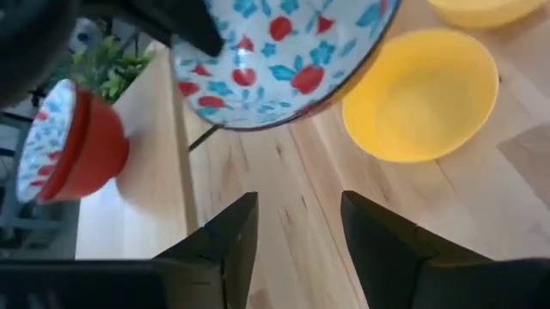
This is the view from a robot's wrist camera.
The approach depth from the fingertips to the yellow bowl at pixel (x=418, y=103) is about 17.2cm.
With respect to the fingers, the yellow bowl at pixel (x=418, y=103) is located on the right.
The camera is separated from the floral mini bowl at pixel (x=301, y=42) by 16.2cm.
The tool-frame vertical offset from the gripper line to the yellow bowl at pixel (x=418, y=103) comes out to 1.3cm up.
